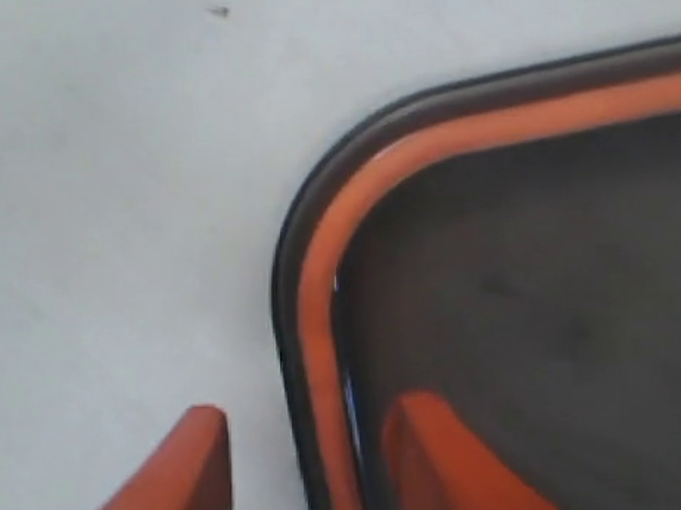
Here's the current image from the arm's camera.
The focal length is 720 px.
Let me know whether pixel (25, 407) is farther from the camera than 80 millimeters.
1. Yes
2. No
1
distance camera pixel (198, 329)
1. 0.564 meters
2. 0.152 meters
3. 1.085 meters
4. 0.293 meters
2
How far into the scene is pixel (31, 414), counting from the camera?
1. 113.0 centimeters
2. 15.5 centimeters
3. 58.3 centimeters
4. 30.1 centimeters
2
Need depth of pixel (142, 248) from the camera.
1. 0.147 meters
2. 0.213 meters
1
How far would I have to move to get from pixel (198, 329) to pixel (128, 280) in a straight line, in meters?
0.018 meters.
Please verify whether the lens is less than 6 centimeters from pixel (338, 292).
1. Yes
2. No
2
